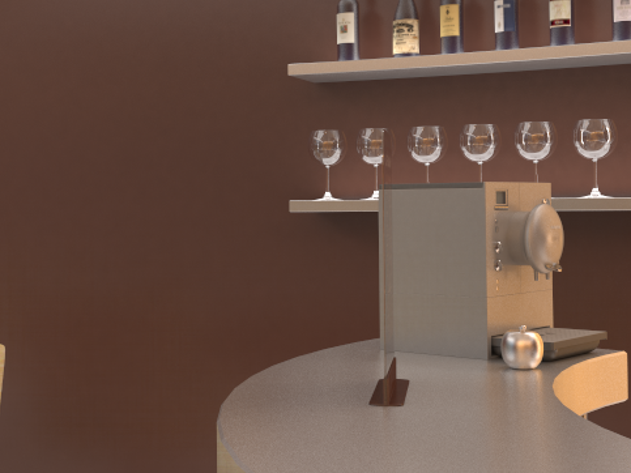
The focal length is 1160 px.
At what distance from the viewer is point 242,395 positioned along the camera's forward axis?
6.04 feet

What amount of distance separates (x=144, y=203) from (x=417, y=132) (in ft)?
3.36

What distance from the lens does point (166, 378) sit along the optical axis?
397cm

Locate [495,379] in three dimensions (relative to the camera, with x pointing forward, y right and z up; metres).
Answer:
(2.02, 0.30, -0.24)

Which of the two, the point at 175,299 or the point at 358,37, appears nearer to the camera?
the point at 358,37

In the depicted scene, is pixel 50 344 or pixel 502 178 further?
pixel 50 344

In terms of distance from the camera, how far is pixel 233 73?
3.88 meters

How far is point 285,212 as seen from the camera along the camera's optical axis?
3.84m

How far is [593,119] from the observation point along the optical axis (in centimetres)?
330

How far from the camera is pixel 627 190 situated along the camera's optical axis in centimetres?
343

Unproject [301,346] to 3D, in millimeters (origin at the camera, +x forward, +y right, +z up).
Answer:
(3842, -50, -362)

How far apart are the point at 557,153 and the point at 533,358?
1515 millimetres

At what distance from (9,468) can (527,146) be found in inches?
83.5

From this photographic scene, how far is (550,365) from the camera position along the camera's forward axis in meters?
2.19

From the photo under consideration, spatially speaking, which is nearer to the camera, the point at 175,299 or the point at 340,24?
the point at 340,24

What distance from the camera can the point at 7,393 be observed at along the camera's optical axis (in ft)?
13.3

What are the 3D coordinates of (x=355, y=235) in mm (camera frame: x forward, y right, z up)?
(3773, 129, 3)

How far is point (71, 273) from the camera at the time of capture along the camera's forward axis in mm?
4021

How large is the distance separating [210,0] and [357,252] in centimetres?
99

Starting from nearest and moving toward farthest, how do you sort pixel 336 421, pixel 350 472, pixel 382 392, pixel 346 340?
pixel 350 472, pixel 336 421, pixel 382 392, pixel 346 340

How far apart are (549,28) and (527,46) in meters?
0.17

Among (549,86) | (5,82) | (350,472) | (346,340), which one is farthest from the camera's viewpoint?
(5,82)

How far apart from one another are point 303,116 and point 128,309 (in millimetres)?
903
